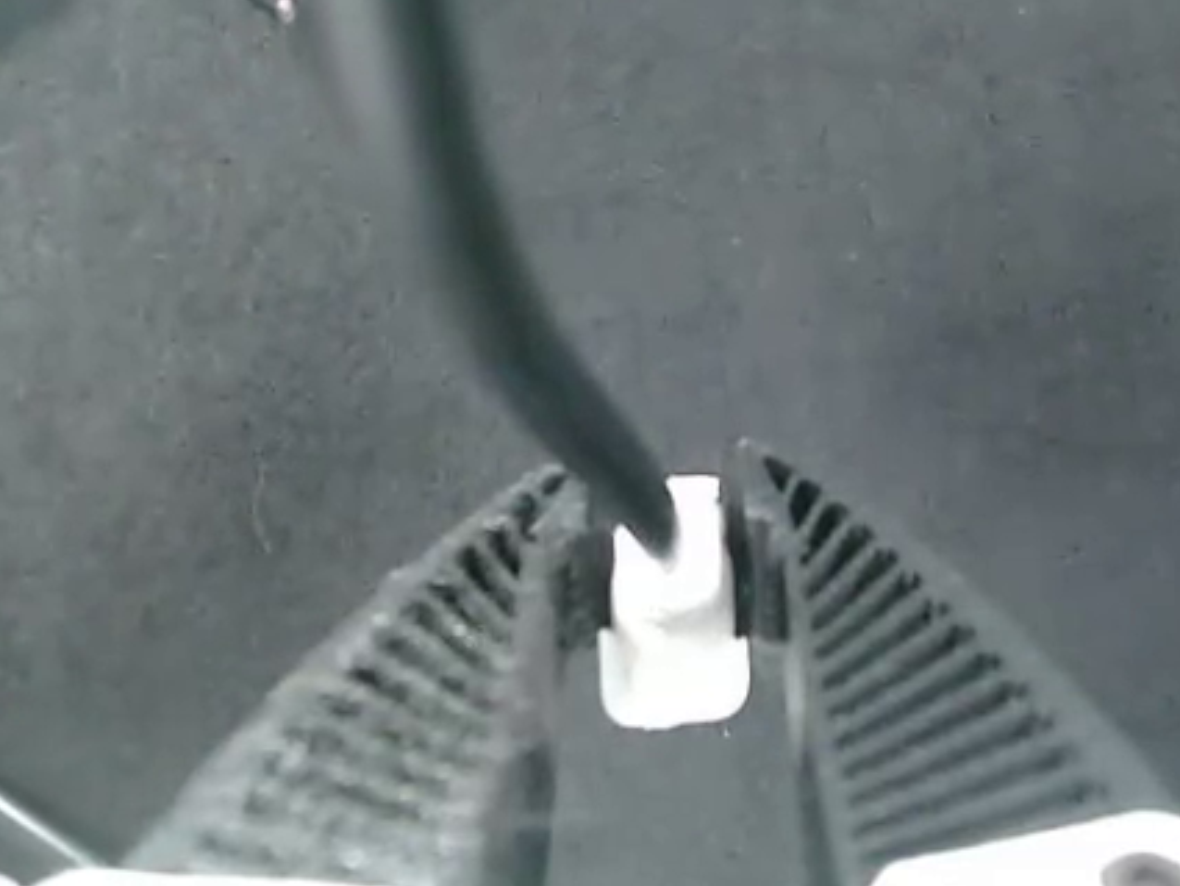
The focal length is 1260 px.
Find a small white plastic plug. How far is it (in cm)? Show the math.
Pixel: (676, 648)
Endpoints: (609, 602), (734, 602)
Size in pixels = 734 - 609 = 125 px
True size ≈ 1.2 cm
Distance = focal length · true size / size in pixels = 1260 · 1.2 / 125 = 12.1 cm
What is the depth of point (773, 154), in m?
0.244
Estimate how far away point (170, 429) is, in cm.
22.5
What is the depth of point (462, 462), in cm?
22.8
